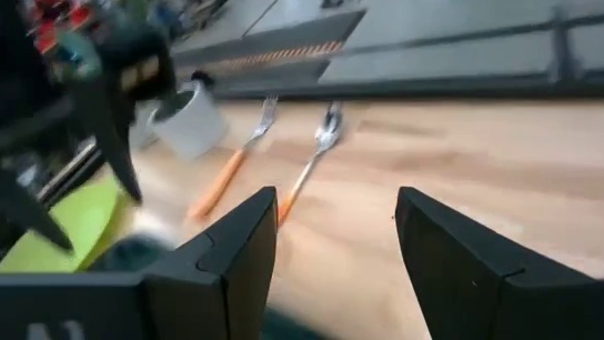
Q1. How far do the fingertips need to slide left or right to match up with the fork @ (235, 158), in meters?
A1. Left: 0.103 m

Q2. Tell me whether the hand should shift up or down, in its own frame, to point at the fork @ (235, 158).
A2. Down

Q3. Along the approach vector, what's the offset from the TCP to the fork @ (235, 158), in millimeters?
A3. Roughly 353 mm

